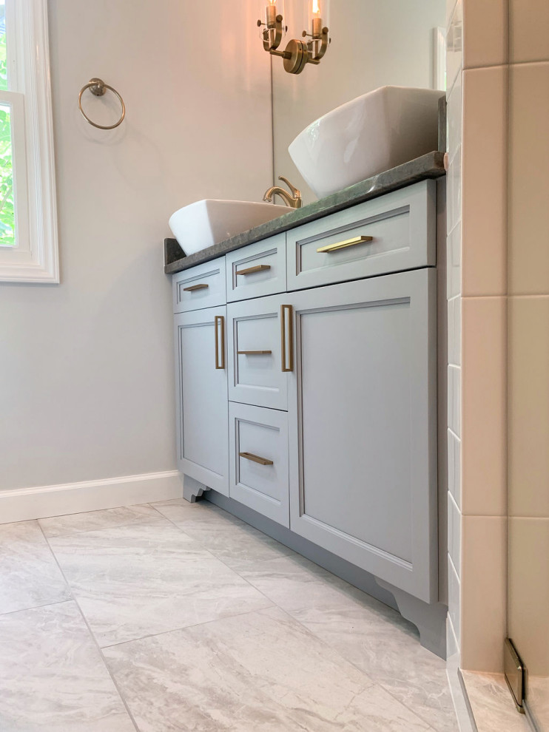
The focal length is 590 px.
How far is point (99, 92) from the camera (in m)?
2.145
